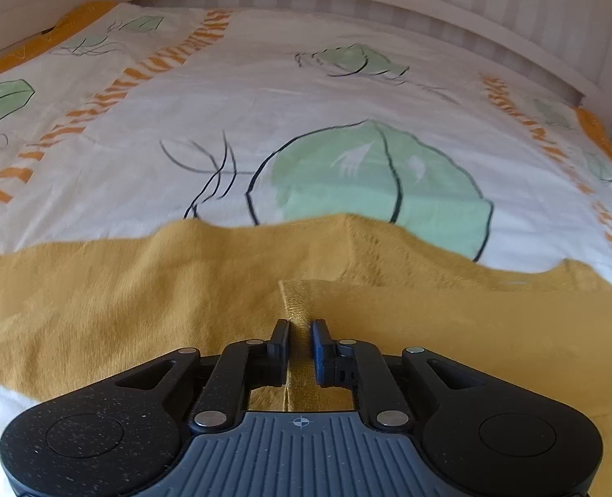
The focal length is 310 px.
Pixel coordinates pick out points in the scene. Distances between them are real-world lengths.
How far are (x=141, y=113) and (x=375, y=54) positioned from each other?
60.7 centimetres

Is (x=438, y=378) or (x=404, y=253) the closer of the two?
(x=438, y=378)

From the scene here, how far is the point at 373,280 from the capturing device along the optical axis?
20.1 cm

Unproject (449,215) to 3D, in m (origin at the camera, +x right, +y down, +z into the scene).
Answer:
(0.131, -0.031, 0.260)

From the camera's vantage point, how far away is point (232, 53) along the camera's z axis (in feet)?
1.838

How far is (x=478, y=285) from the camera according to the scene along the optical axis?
0.205 m

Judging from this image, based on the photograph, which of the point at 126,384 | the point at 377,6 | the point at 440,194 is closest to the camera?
the point at 126,384

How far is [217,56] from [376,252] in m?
0.574

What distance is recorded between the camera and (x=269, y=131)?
335 mm

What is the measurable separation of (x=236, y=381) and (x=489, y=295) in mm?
191

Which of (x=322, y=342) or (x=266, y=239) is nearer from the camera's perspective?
(x=322, y=342)

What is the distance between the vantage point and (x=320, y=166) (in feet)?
0.972

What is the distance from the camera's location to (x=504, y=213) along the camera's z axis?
272mm

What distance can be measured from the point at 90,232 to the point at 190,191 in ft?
0.304

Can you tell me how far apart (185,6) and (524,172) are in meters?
1.075

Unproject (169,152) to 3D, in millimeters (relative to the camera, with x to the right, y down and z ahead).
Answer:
(-138, -99, 282)

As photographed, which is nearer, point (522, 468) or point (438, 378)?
point (522, 468)

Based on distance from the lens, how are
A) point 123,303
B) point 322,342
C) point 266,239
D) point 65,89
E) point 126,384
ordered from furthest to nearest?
point 65,89 > point 266,239 > point 123,303 > point 322,342 > point 126,384

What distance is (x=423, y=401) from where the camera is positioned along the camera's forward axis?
2.80 inches

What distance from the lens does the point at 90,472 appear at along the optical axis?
0.034 metres

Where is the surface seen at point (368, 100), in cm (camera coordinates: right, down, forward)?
(9.9, -23.1, 43.5)

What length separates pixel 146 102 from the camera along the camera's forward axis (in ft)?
1.172

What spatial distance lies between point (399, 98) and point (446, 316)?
16.61 inches
